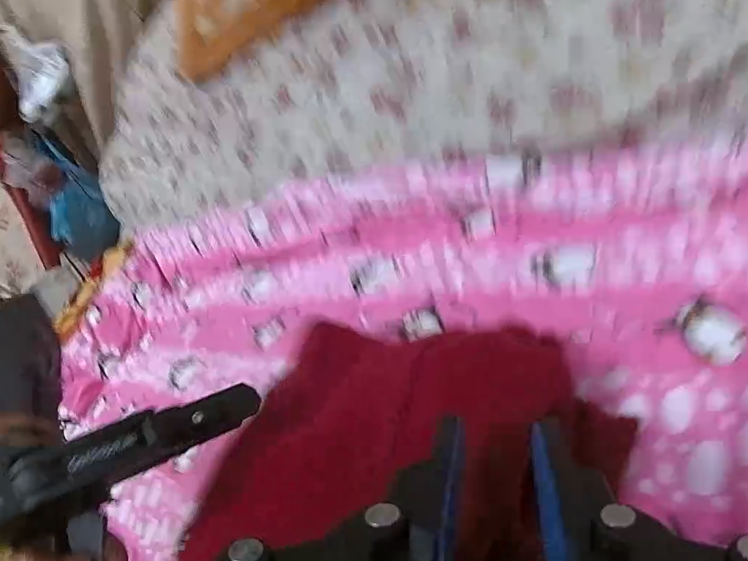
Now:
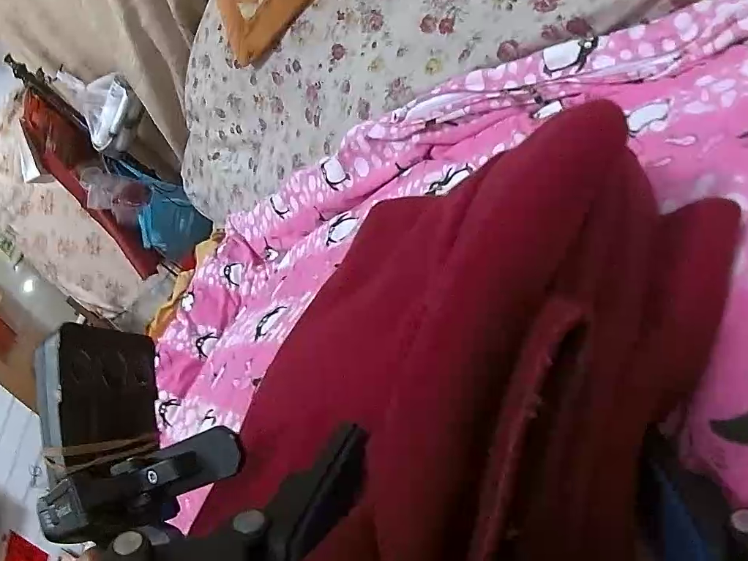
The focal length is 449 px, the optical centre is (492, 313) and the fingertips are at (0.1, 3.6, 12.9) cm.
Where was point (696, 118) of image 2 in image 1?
[618, 291]
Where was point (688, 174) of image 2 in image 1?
[603, 360]
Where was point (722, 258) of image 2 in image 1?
[624, 464]
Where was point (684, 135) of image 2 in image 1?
[605, 310]
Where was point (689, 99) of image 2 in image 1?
[614, 259]
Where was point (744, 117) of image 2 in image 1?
[662, 306]
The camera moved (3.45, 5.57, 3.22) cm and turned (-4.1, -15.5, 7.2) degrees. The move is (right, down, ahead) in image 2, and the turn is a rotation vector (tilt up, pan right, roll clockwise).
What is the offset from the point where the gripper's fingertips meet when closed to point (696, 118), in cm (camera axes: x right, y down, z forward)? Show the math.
Same point in image 1: (618, 291)
Lens distortion: too large to triangulate
Depth: about 20.7 cm
Right of the camera: about 11.0 cm
Down from the camera: about -10.5 cm
Offset = (right, down, depth) - fingertips = (11.0, -10.5, 20.7) - (0.1, 3.6, 12.9) = (10.9, -14.1, 7.8) cm
Between the fingers? no
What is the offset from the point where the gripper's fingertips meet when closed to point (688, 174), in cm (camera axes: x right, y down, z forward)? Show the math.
Same point in image 1: (603, 360)
Lens distortion: too large to triangulate
Depth: about 17.1 cm
Right of the camera: about 8.3 cm
Down from the camera: about -5.9 cm
Offset = (right, down, depth) - fingertips = (8.3, -5.9, 17.1) - (0.1, 3.6, 12.9) = (8.2, -9.5, 4.2) cm
Between the fingers? no
